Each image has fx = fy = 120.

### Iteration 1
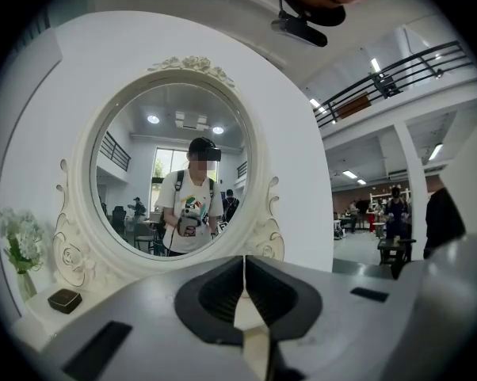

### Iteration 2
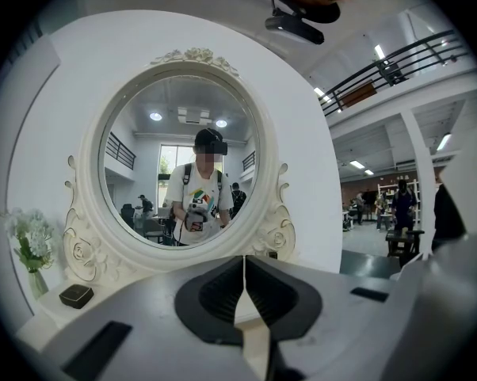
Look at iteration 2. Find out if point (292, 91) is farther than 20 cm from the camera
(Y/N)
Y

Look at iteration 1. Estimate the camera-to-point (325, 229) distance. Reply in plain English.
Roughly 57.1 cm.

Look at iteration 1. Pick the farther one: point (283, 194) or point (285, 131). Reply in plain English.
My answer is point (285, 131).

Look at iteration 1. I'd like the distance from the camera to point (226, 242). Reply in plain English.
26.9 cm or so.

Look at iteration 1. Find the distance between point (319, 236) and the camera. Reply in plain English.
The depth is 51.7 cm.

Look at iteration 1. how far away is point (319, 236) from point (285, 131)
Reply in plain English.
Roughly 54.0 cm in a straight line.

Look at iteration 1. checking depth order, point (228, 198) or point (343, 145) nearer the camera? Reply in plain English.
Looks like point (228, 198).

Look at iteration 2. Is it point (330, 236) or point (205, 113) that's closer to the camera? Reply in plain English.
The nearer one is point (205, 113).

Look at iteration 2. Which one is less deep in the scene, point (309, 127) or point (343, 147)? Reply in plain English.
It looks like point (309, 127) is nearer.

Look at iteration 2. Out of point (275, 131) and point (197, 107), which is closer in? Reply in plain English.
It's point (197, 107).

